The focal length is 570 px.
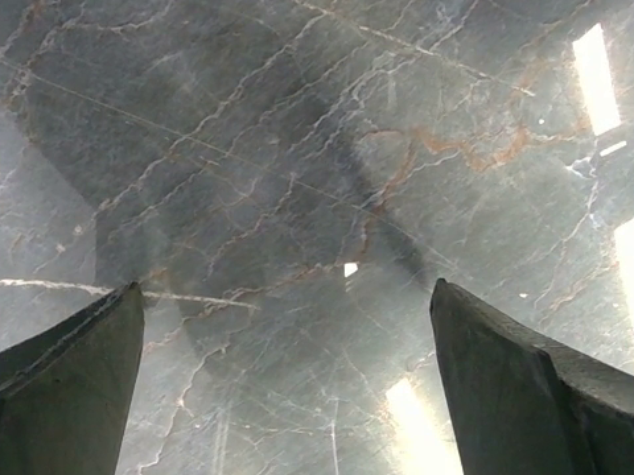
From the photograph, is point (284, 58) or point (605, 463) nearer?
point (605, 463)

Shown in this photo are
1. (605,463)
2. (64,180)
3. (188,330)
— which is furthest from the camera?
(188,330)

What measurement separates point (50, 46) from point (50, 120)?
0.66 inches

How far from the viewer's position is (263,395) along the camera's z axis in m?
0.170

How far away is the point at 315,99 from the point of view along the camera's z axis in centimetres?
13.4

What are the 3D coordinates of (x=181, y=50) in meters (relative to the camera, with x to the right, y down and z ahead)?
(-0.030, -0.042, 0.126)

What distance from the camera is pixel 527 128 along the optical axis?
14.4 centimetres

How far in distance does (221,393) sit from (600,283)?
0.375 ft

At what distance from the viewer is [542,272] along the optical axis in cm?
16.3

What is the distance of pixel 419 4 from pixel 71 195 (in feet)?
0.306

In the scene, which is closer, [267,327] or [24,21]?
[24,21]

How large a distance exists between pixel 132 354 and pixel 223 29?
0.260 ft

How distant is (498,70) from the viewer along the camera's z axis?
13.7cm

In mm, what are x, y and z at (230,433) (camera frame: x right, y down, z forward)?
(-27, 60, 175)

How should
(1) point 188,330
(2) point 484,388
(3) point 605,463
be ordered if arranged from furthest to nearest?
(1) point 188,330 → (2) point 484,388 → (3) point 605,463

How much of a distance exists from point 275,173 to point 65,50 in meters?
0.055

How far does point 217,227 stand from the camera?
14.5 centimetres

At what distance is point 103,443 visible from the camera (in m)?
0.116

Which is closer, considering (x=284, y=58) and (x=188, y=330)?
(x=284, y=58)

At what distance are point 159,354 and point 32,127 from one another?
0.227 ft

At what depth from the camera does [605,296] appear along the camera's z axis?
0.555ft

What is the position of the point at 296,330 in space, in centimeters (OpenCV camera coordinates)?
(-0.6, 2.6, 16.2)

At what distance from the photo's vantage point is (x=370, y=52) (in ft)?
0.431
